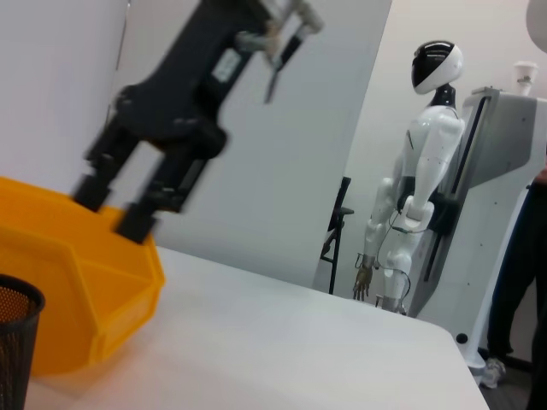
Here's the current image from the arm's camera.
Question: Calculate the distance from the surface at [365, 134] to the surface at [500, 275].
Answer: 92 cm

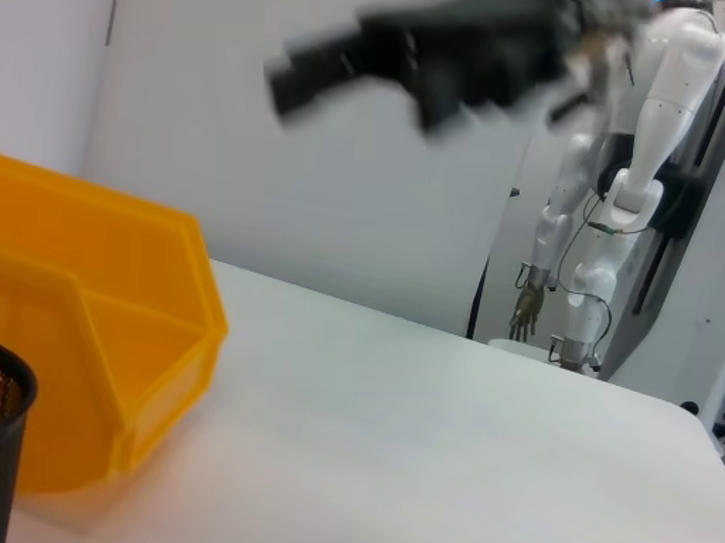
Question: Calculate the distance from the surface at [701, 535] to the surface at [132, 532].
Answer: 36 cm

